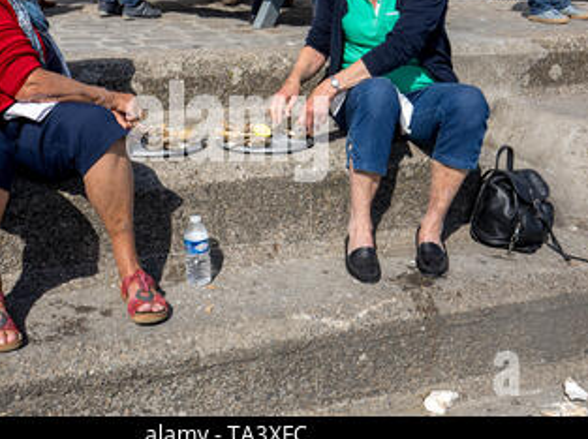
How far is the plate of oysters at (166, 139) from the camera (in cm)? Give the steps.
Opposite edges: (128, 142), (206, 140)
Physical size ≈ 34.4 cm
Size in the image = √((206 - 128)² + (142 - 140)²) = 78 px
Focal length ≈ 750 px
Depth = focal length × physical size / size in the image = 750 × 34.4 / 78 = 330.8 cm
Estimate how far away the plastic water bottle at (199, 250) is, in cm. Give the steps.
Opposite edges: (194, 214), (200, 286)
Physical size ≈ 27.1 cm
Size in the image = √((200 - 194)² + (286 - 214)²) = 72 px
Depth = focal length × physical size / size in the image = 750 × 27.1 / 72 = 282.3 cm
